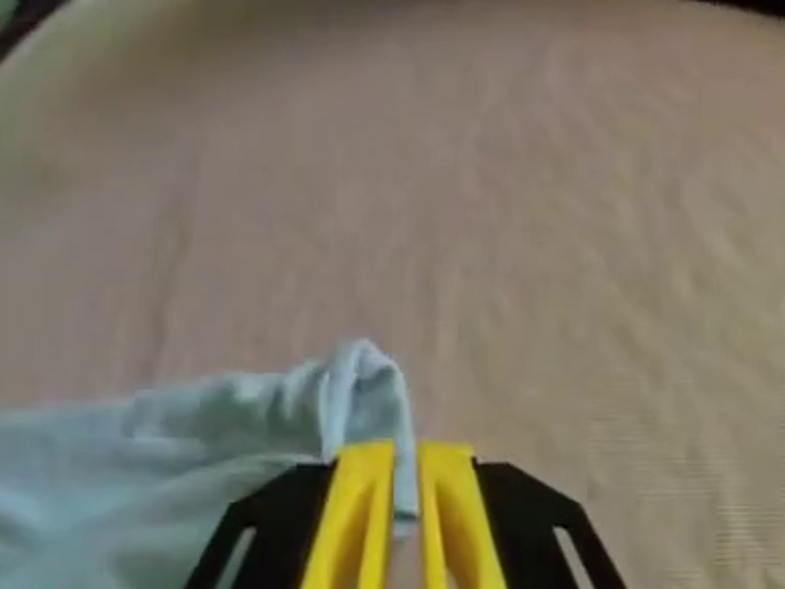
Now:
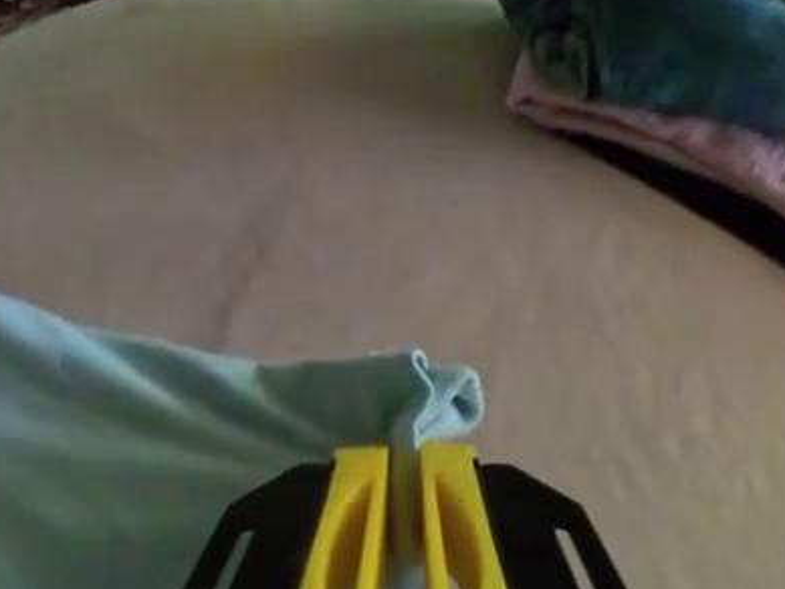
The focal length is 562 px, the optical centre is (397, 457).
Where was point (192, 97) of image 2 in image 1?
[102, 108]
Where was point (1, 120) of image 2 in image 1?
out of view
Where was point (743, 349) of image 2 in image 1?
[758, 135]
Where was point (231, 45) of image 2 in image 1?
[127, 39]
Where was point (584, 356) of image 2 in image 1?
[546, 211]
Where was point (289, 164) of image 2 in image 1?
[195, 132]
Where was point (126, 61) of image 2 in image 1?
[42, 101]
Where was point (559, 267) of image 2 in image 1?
[498, 117]
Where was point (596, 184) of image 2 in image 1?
[526, 6]
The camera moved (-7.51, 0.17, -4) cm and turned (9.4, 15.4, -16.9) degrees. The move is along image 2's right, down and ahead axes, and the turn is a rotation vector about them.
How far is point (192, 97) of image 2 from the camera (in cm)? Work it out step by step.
In image 1: (102, 108)
Lens distortion: too large to triangulate
Depth by eye ~ 36.3 cm
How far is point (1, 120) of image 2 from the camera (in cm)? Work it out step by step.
In image 1: out of view, so can't triangulate
Depth by eye ~ 35.3 cm
